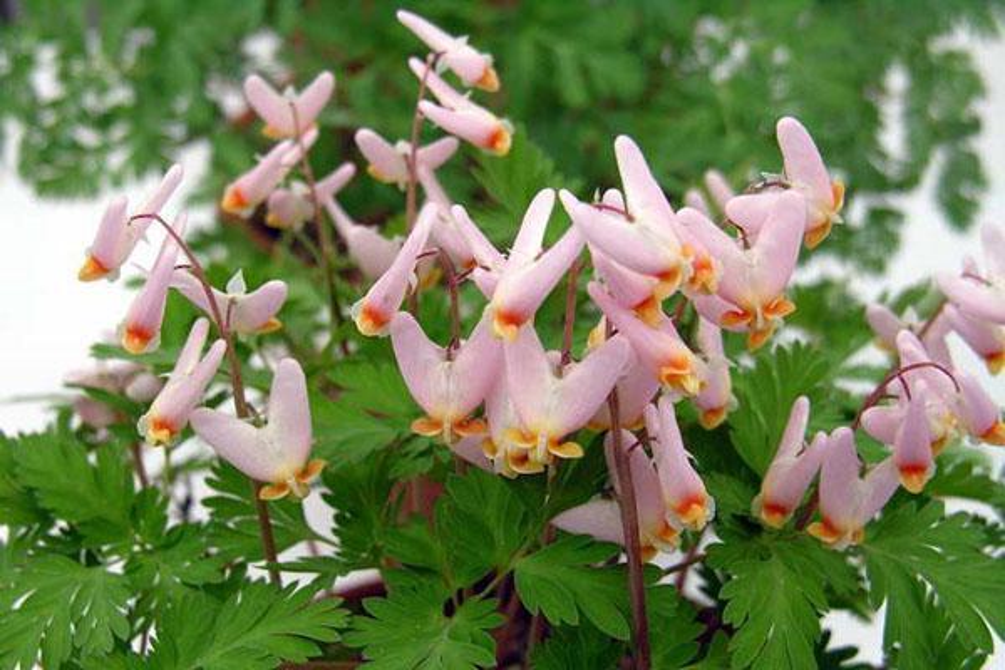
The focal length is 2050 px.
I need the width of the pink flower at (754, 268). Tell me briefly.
0.014 m
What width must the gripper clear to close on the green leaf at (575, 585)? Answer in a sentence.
It's about 0.015 m across.
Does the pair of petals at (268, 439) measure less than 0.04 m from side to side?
yes
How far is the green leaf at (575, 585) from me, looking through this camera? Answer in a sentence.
It's roughly 0.253 m from the lens.
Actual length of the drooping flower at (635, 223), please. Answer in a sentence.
It's about 0.018 m long.
